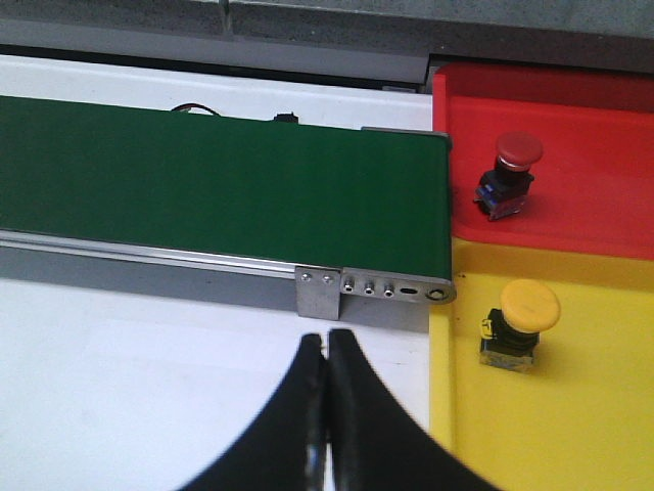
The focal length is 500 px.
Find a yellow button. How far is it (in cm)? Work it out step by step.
Position in the image: (529, 306)
Edge pixels: (501, 306), (559, 306)
Size in pixels = 559 - 501 = 58 px
True size ≈ 3.6 cm
Distance from the camera = focal length * true size / size in pixels = 500 * 3.6 / 58 = 31.0 cm
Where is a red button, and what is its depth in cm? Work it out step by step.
Position in the image: (518, 147)
Edge pixels: (498, 151), (542, 151)
Size in pixels = 542 - 498 = 44 px
True size ≈ 3.4 cm
Distance from the camera = focal length * true size / size in pixels = 500 * 3.4 / 44 = 38.6 cm
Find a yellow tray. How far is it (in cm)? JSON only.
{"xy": [566, 425], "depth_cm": 35.1}
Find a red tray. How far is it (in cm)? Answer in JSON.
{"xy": [591, 193], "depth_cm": 48.5}
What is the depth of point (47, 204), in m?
0.386
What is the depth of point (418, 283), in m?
0.347
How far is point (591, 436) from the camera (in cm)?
34.6
